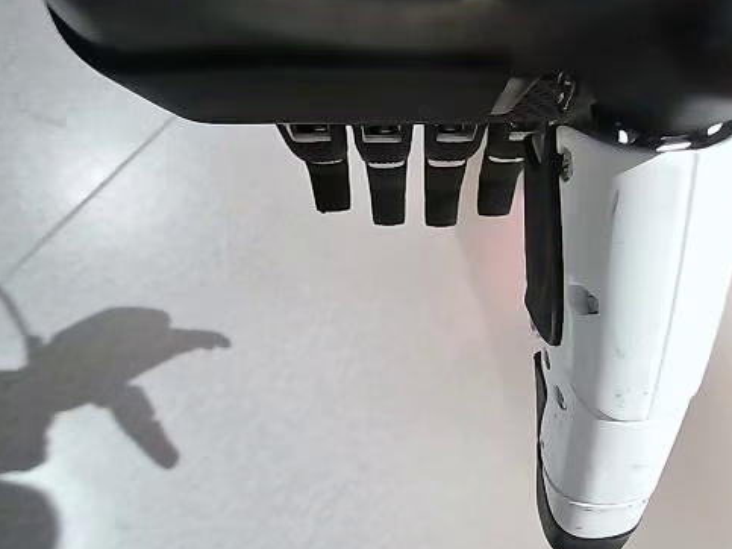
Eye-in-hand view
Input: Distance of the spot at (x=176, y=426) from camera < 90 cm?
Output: Yes.
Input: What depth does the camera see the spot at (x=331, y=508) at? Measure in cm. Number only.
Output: 60.2
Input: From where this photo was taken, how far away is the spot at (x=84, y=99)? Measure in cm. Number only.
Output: 58.0
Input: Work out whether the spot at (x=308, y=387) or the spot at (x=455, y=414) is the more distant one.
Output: spot at (x=455, y=414)
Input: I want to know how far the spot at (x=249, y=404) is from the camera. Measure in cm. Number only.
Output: 58.3
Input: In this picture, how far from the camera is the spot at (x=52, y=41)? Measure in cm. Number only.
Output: 58.0
